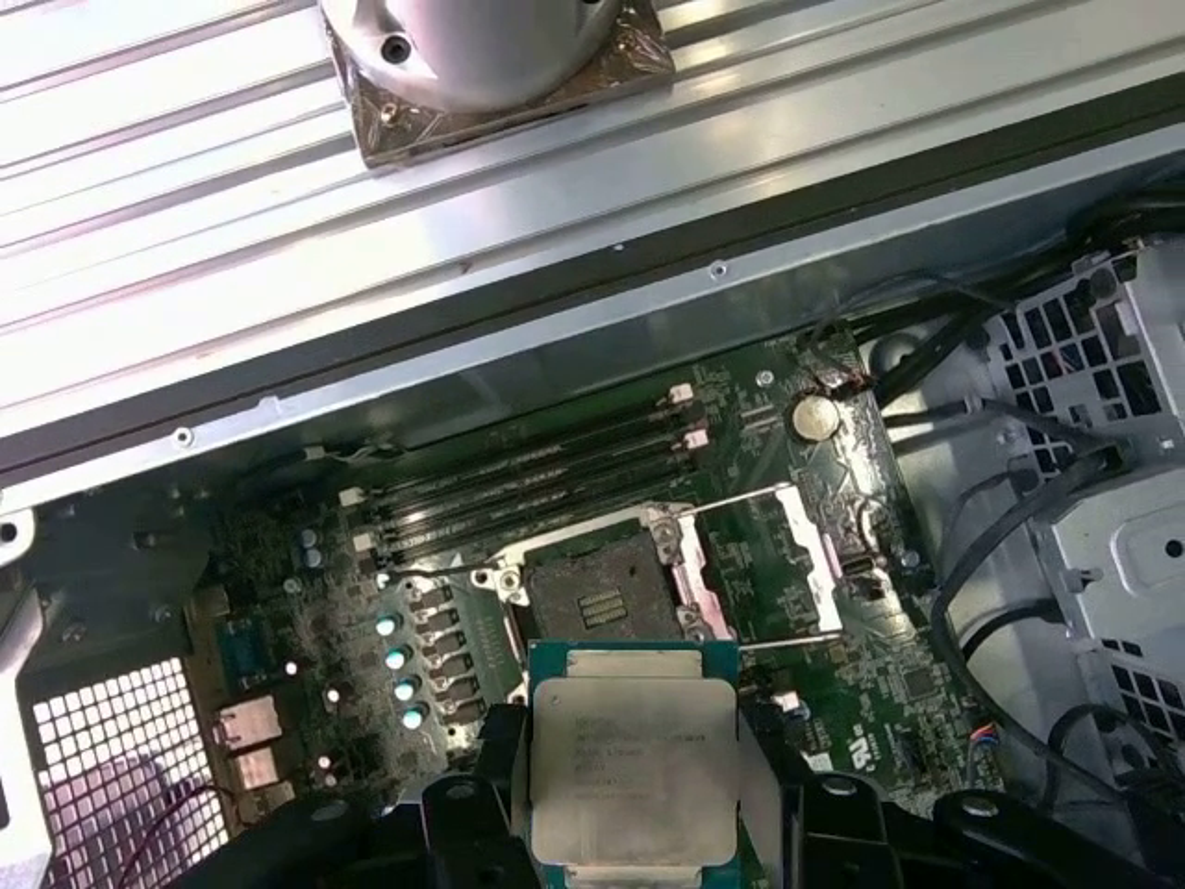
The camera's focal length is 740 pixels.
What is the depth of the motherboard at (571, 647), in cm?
30.8
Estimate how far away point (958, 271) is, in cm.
31.2
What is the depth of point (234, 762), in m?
0.29
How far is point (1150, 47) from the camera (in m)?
0.35
